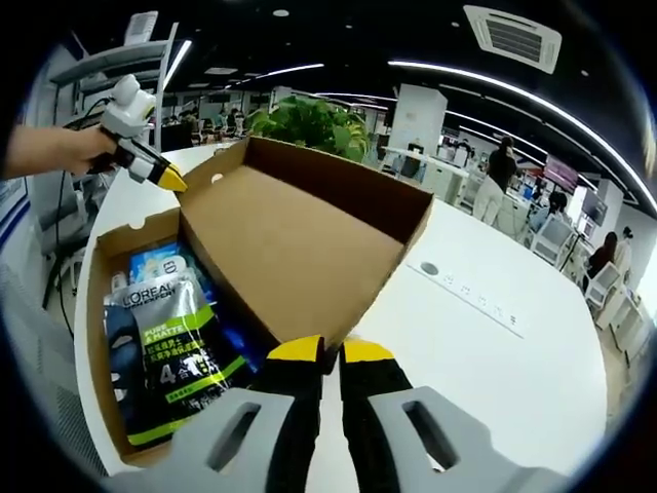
Input: Let me know the depth of pixel <335, 232>.
a: 21 cm
b: 6 cm
c: 38 cm
d: 11 cm
Output: a
Input: What's farther from the viewpoint: pixel <334, 108> or pixel <239, 118>?
a: pixel <334, 108>
b: pixel <239, 118>
Output: b
Input: Can you tell if pixel <290, 243> is more than 30 cm away from the camera?
a: No
b: Yes
Output: a
Input: Which lies at the greater depth: pixel <401, 359> or pixel <202, 390>?
a: pixel <401, 359>
b: pixel <202, 390>
Output: a
Input: Tell me the distance between pixel <202, 390> and pixel <401, 359>.
a: 21 cm
b: 5 cm
c: 42 cm
d: 11 cm
Output: a
Input: Can you tell how far pixel <147, 297> is from the camera?
a: 15 cm
b: 31 cm
Output: a
Input: What's the distance between pixel <334, 108> and pixel <147, 297>?
a: 59 cm
b: 123 cm
Output: a
